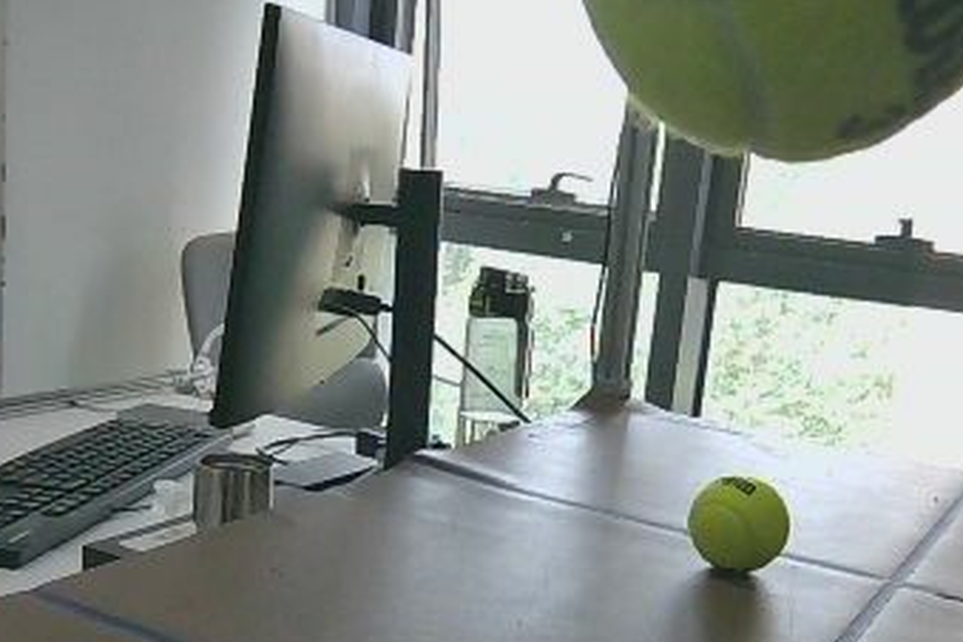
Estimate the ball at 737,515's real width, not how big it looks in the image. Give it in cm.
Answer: 6.5cm
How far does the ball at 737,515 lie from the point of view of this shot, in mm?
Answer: 869mm
